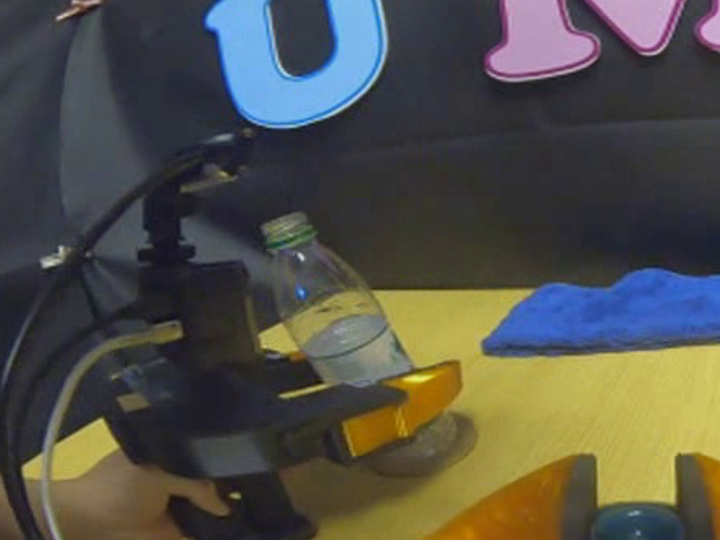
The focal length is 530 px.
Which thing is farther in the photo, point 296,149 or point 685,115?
point 296,149

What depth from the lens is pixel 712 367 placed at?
34.0 centimetres

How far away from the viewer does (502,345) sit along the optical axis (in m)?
0.490

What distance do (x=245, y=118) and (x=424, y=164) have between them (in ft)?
1.010

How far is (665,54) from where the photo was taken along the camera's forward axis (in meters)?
0.389

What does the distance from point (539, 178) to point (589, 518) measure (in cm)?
49.7

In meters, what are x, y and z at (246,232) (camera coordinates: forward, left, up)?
(0.878, 0.201, 0.069)

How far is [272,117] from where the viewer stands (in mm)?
698

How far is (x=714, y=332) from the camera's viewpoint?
368 mm

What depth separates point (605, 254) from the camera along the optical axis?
53.3cm

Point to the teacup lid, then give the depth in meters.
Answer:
[638,535], 0.087 meters

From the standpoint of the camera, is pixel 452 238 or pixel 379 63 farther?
pixel 452 238

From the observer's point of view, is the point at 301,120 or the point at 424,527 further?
the point at 301,120

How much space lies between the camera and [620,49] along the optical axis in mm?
415

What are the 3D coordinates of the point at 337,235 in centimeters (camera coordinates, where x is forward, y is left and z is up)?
(76.4, 3.5, 5.6)

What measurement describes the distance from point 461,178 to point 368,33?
9.27 inches

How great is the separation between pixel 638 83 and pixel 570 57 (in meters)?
0.076

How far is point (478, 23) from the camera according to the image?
0.494m
